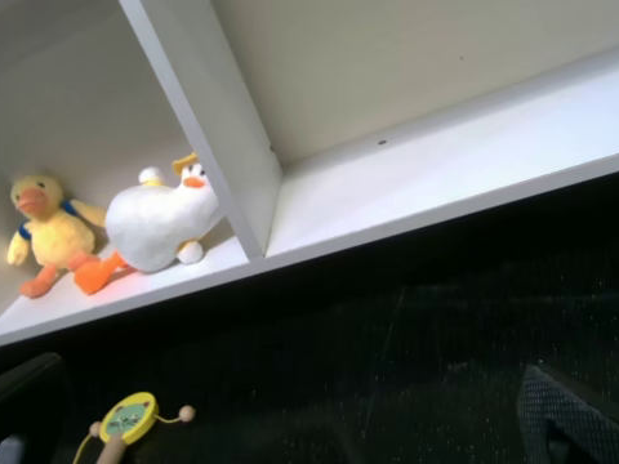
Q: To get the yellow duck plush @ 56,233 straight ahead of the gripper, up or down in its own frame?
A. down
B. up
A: A.
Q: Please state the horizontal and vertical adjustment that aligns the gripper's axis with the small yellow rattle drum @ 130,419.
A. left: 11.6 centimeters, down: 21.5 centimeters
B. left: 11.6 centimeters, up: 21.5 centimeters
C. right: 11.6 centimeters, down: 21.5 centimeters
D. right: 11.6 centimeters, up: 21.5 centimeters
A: A.
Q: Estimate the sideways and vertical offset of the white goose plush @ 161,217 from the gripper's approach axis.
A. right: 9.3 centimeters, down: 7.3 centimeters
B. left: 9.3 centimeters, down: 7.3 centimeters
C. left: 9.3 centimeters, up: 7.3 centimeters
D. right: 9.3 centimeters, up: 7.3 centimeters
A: B.
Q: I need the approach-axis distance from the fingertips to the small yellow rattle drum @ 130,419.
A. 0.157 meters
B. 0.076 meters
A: A.
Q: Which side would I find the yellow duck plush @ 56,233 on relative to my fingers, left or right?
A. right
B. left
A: B.
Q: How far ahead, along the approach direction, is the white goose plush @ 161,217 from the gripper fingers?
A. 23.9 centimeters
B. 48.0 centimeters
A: A.
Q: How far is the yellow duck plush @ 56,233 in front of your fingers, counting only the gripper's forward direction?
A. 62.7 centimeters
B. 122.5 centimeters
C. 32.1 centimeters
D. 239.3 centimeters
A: C.
